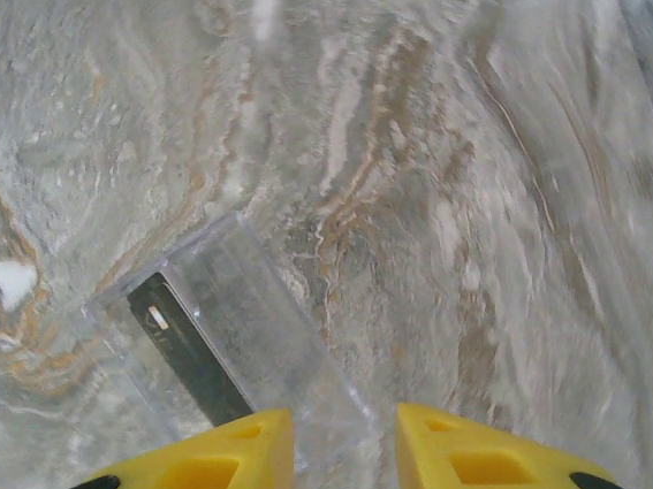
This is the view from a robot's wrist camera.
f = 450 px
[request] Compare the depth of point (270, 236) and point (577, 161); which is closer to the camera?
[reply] point (270, 236)
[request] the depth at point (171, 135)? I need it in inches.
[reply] 8.8 inches
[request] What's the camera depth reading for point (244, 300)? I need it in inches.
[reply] 9.0 inches
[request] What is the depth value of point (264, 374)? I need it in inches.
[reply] 9.0 inches
